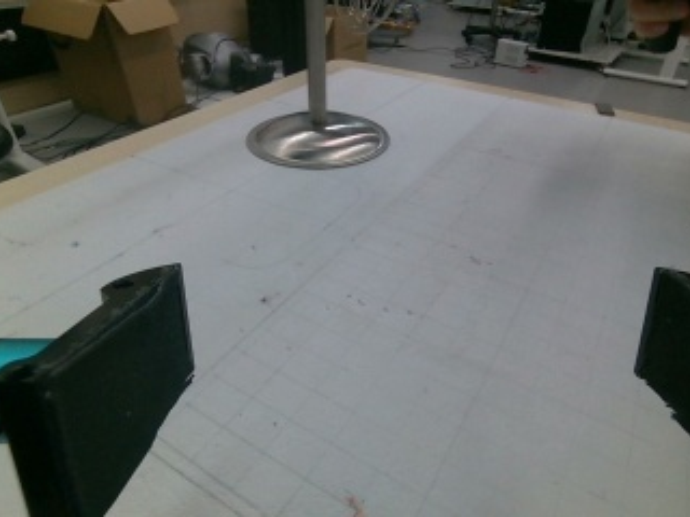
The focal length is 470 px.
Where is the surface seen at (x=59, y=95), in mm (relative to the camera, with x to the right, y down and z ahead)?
(-1408, -805, 2363)

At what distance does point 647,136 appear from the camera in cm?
52.2

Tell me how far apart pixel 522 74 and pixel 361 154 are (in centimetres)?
294.1

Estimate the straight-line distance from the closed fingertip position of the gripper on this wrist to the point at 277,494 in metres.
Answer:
0.133

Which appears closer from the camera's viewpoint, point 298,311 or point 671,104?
point 298,311

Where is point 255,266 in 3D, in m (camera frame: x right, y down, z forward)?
(-0.061, 0.005, 0.324)

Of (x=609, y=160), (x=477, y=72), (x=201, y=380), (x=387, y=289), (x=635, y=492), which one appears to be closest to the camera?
(x=635, y=492)

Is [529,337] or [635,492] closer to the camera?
[635,492]

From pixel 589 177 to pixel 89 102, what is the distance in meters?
2.407

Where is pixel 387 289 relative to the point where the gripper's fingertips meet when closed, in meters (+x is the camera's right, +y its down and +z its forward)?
(0.013, 0.013, 0.190)

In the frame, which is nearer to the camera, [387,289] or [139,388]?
[139,388]

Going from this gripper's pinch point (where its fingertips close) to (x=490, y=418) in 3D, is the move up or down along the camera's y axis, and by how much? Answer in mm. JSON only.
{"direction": "down", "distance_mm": 71}

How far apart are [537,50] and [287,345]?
354.7 centimetres

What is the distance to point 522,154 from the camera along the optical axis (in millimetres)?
475

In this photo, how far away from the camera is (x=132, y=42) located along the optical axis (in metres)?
1.968

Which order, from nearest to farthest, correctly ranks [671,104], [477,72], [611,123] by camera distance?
[611,123] → [671,104] → [477,72]

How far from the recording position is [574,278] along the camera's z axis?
313 mm

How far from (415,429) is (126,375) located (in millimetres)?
179

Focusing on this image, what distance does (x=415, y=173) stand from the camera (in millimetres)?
436

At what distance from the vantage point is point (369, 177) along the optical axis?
430 millimetres

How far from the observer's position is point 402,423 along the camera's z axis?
22.5cm

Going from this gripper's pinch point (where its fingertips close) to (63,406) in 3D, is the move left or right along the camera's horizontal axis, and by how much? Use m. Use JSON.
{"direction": "left", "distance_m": 0.048}

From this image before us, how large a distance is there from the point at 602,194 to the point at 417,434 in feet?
1.002

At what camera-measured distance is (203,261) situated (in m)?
0.328

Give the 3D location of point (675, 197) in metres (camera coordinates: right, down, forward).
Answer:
(0.299, -0.056, 0.406)

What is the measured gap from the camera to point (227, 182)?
16.58 inches

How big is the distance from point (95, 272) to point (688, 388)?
1.083ft
